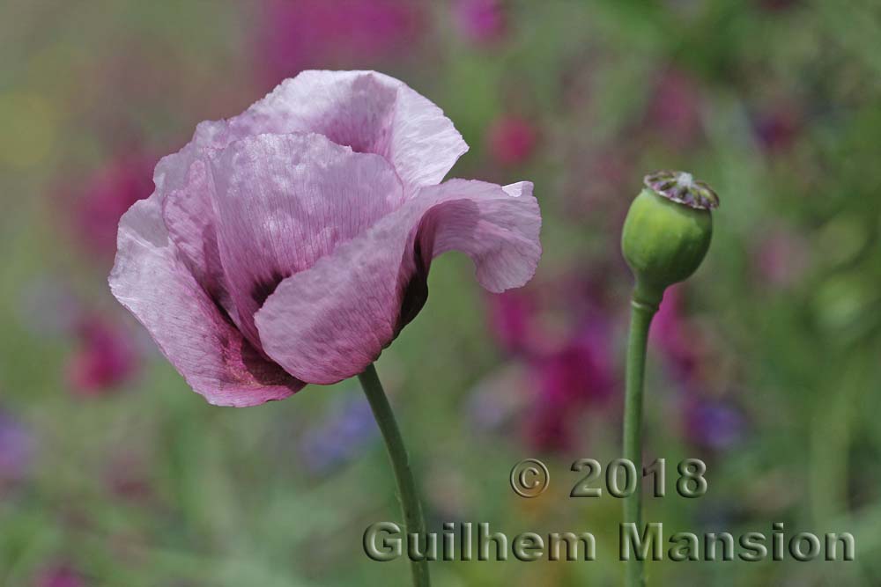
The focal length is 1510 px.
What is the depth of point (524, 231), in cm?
30.9
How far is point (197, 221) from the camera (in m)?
0.312
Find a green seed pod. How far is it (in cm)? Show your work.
Location: (667, 231)
Edges: (644, 302), (686, 173)
Span in the image = √((686 - 644)² + (302 - 173)²) = 136 px
Actual span ≈ 2.8 cm
Depth = focal length × actual span / span in the image = 1510 × 2.8 / 136 = 31.1 cm
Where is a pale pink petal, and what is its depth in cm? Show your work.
Location: (396, 275)
Edges: (266, 351), (533, 198)
Span in the image = √((533 - 266)² + (351 - 198)²) = 308 px
Actual span ≈ 6.1 cm
Depth = focal length × actual span / span in the image = 1510 × 6.1 / 308 = 29.9 cm
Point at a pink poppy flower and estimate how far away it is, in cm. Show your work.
Location: (310, 237)
Edges: (127, 307), (529, 184)
Span in the image = √((529 - 127)² + (307 - 184)²) = 420 px
Actual span ≈ 8.5 cm
Depth = focal length × actual span / span in the image = 1510 × 8.5 / 420 = 30.6 cm
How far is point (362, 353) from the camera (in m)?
0.303
